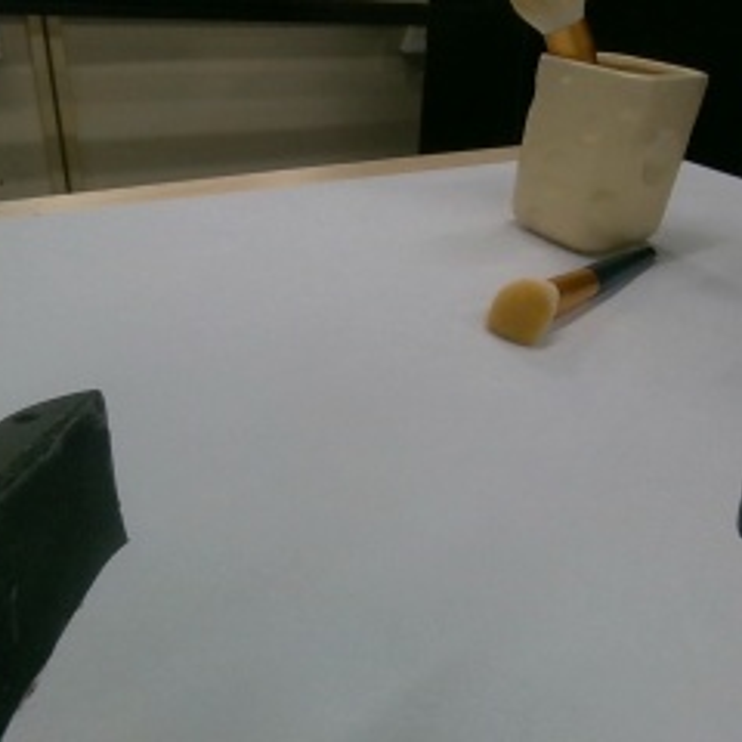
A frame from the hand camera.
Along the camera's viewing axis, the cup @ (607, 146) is 0.39 m out.
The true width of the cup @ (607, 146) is 0.10 m.
